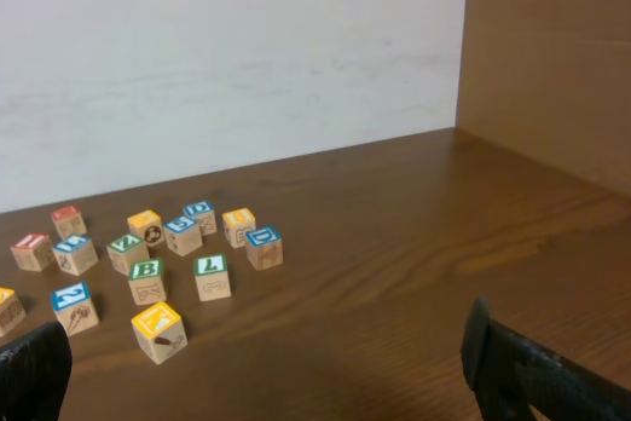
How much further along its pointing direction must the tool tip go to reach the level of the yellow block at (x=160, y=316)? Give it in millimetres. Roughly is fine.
about 177mm
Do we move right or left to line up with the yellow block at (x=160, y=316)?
left
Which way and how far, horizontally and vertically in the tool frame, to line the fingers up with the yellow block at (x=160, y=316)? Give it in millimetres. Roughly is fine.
left: 82mm and down: 130mm
